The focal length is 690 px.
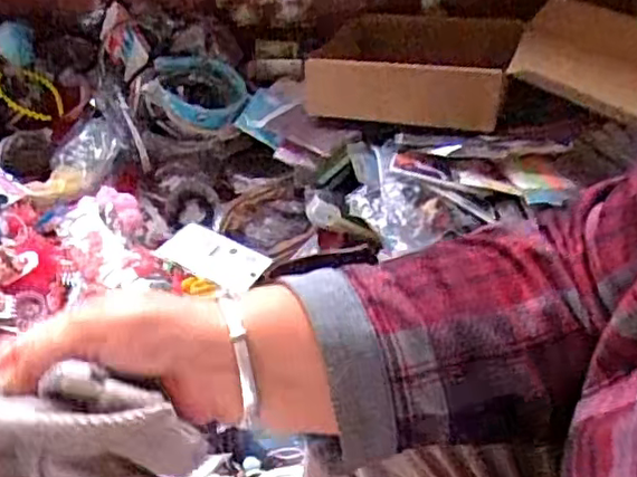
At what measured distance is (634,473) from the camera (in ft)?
0.815

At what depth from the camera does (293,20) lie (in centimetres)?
138.3

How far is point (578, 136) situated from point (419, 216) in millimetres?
279

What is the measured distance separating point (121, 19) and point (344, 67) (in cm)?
51.7

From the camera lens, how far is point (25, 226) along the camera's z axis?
37.78 inches

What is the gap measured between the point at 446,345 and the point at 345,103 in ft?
2.428

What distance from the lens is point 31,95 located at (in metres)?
1.252

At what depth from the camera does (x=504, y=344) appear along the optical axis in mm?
346

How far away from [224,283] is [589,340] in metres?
0.630

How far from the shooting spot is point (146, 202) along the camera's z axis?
3.735 feet

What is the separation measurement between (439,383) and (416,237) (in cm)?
55.0

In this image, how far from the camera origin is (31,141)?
43.80 inches

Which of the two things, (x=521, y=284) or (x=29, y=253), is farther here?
(x=29, y=253)

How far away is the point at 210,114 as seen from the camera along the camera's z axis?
3.568 ft

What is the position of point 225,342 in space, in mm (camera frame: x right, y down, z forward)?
(-44, 49, 314)

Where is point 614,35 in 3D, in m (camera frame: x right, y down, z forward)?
(0.467, -0.326, 1.207)

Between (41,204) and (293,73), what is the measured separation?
48.9 centimetres

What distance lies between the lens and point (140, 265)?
0.911 meters

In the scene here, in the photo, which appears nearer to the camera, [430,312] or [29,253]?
[430,312]

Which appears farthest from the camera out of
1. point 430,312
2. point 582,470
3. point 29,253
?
point 29,253

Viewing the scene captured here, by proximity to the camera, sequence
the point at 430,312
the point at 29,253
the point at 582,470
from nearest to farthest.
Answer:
the point at 582,470 < the point at 430,312 < the point at 29,253

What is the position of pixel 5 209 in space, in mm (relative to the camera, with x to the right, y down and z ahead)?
(-472, -44, 977)
